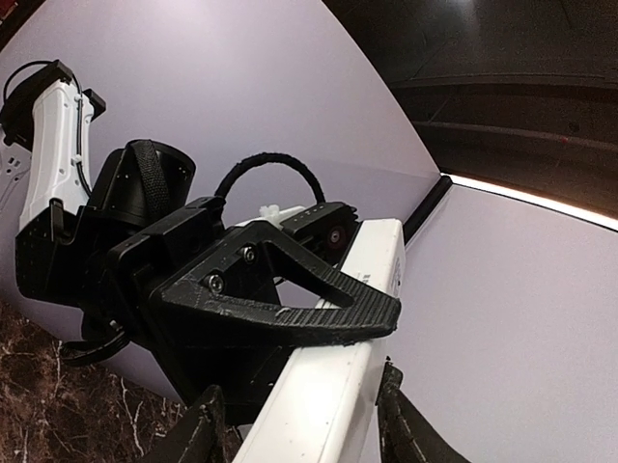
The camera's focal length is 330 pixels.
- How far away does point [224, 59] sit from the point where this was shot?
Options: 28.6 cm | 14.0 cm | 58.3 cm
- 58.3 cm
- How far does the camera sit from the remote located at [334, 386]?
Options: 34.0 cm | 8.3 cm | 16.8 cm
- 8.3 cm
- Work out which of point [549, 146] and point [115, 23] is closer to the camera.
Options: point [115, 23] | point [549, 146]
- point [115, 23]
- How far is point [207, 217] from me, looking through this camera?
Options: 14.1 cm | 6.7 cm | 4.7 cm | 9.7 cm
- 14.1 cm
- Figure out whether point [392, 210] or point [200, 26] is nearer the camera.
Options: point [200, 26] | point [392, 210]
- point [200, 26]
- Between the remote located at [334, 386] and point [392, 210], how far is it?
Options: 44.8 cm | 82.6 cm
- 82.6 cm
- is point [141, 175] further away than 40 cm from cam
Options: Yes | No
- No
